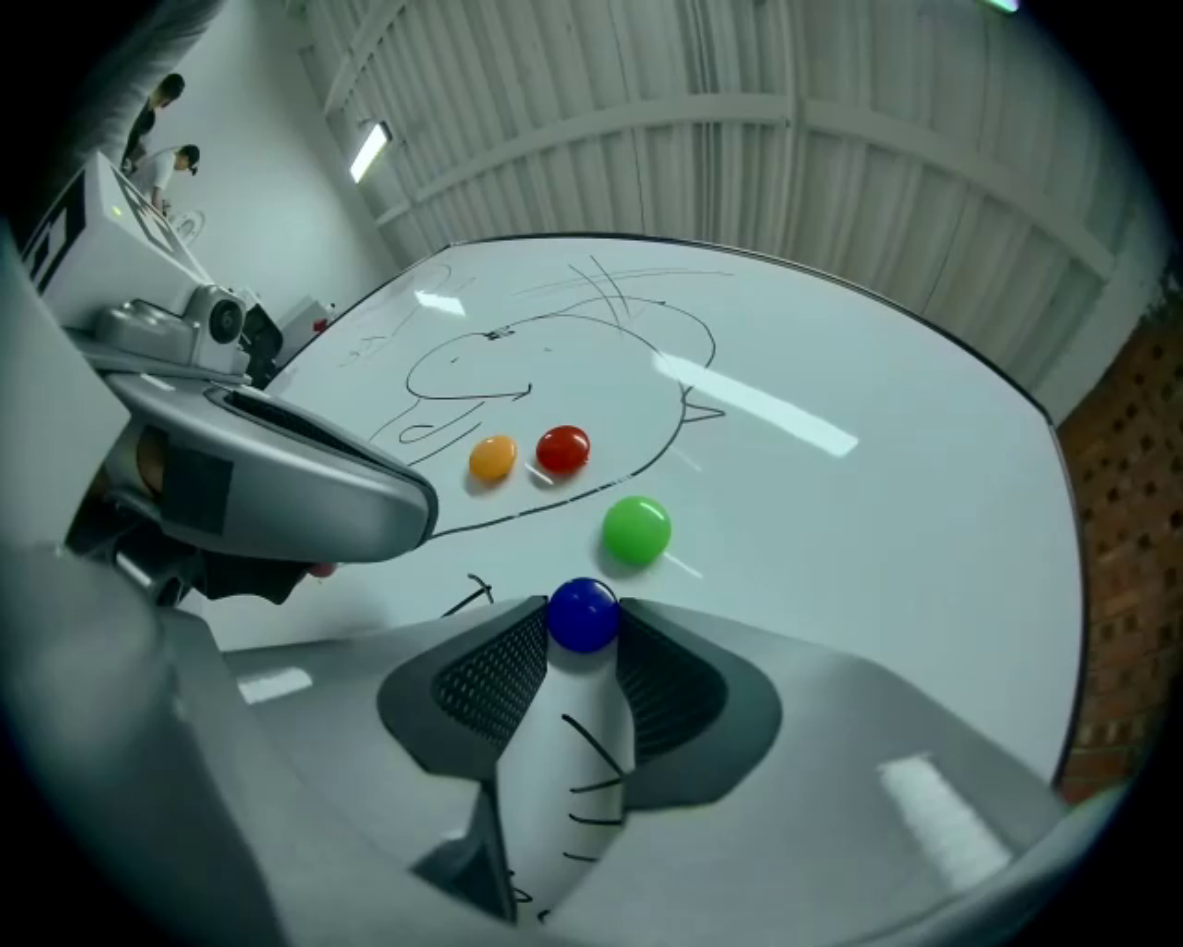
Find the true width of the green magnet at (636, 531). My estimate is 3.0 cm.
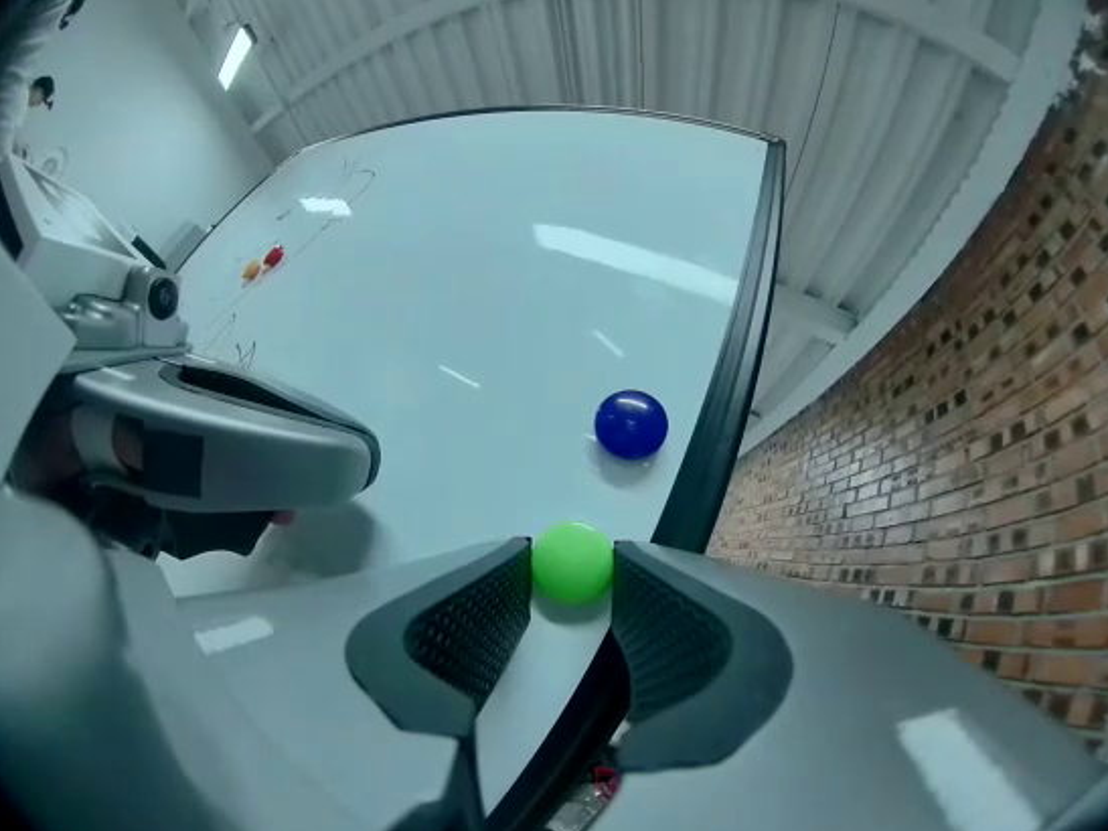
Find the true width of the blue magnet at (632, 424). My estimate is 2.9 cm.
